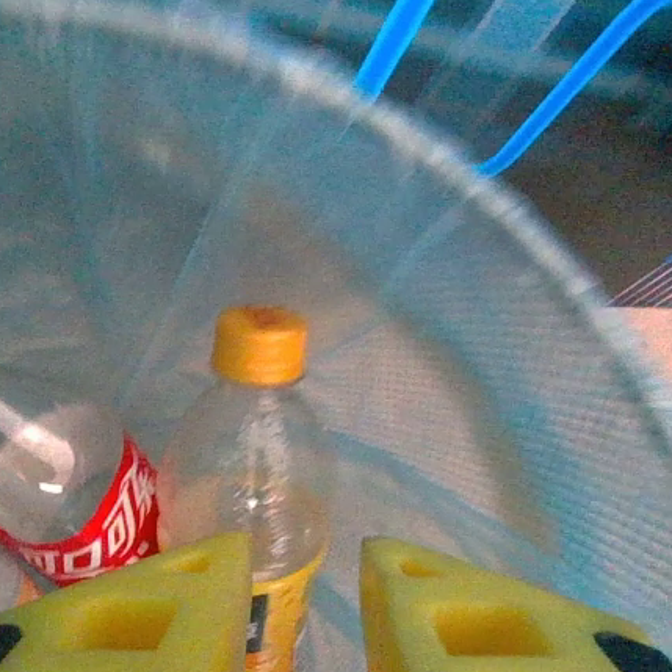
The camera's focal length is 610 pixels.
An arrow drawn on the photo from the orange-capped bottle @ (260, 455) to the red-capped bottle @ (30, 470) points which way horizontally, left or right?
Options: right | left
left

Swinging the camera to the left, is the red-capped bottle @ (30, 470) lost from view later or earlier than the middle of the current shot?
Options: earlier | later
later

